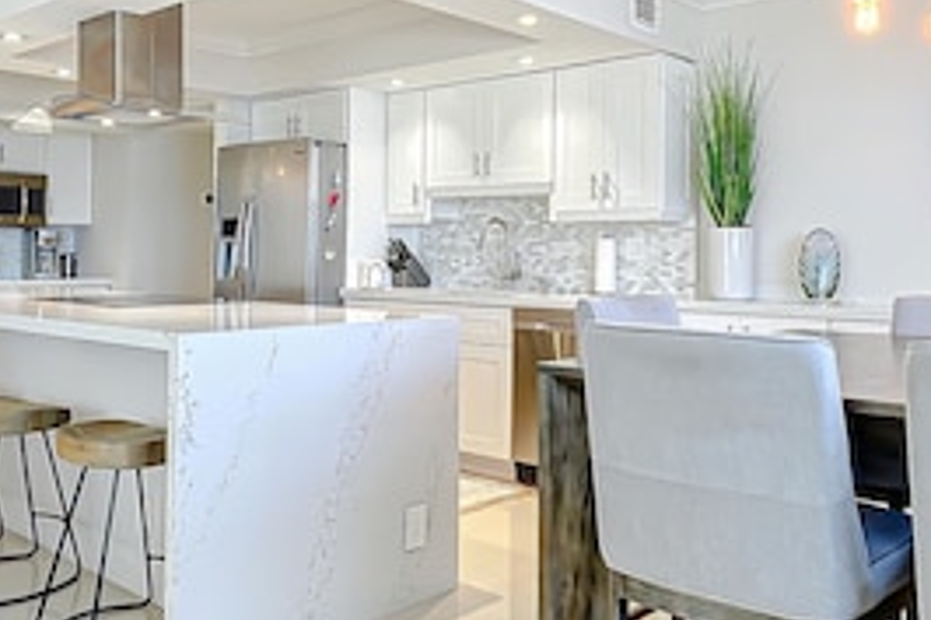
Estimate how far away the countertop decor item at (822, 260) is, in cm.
476.6
